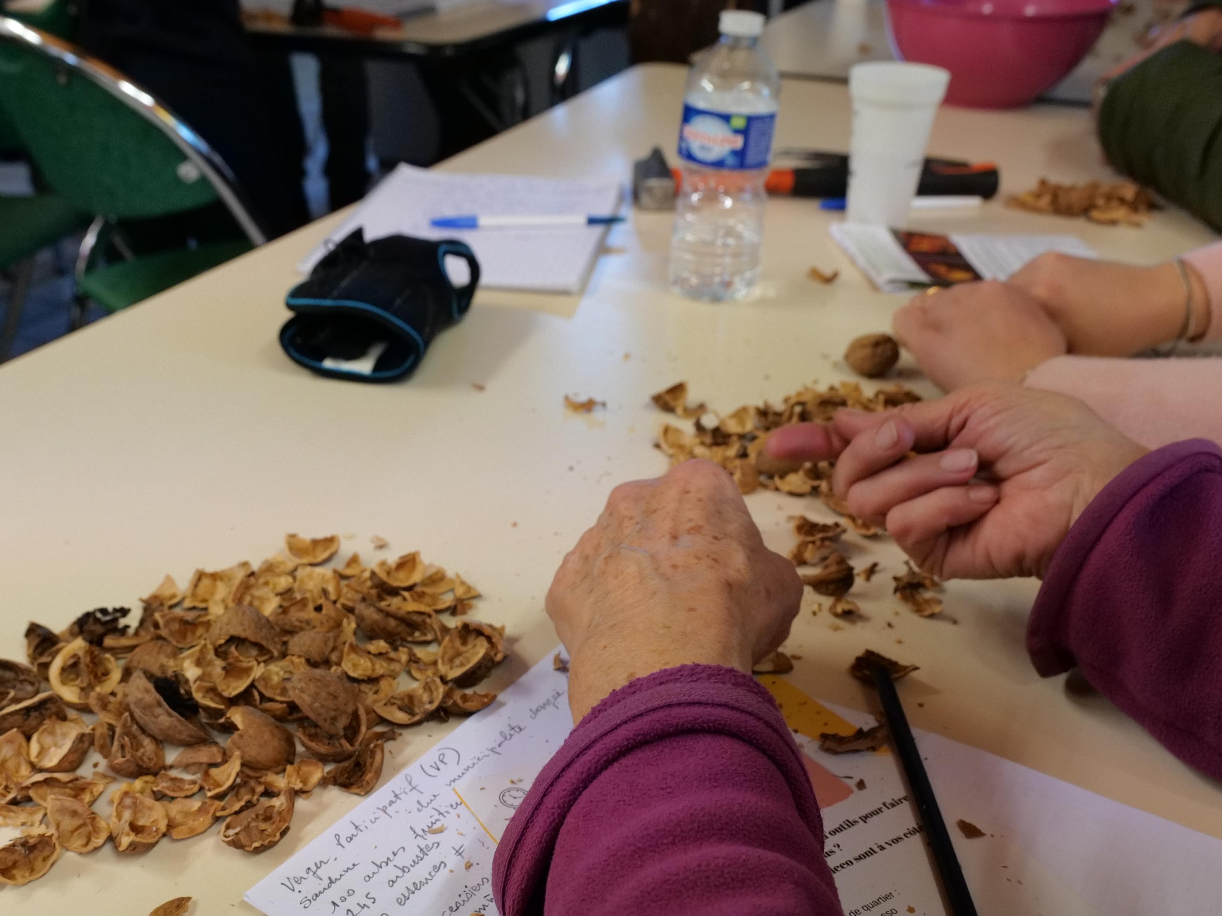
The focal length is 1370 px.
- The black pencil at pixel (x=950, y=867) from the plastic water bottle at pixel (x=724, y=164), distance?
- about 0.561 m
- Hey, how wide's the plastic water bottle?
- about 0.064 m
- Which one is closer to the lens, the plastic water bottle or the black pencil, in this image?
- the black pencil
